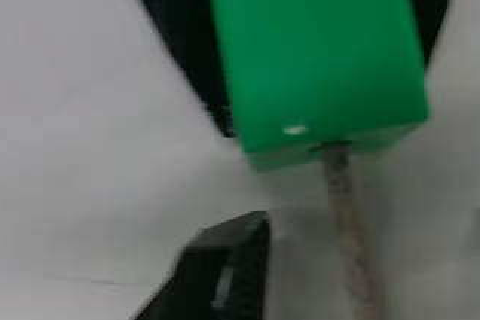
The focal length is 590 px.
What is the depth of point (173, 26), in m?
0.085
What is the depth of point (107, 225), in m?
0.104
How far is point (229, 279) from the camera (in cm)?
7.8
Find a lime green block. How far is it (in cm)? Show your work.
Location: (323, 60)
Opposite edges: (225, 67), (416, 32)
Span in the image = √((416 − 225)² + (67 − 32)²) = 194 px
Physical span ≈ 2.7 cm
Distance = focal length × physical span / span in the image = 590 × 2.7 / 194 = 8.2 cm
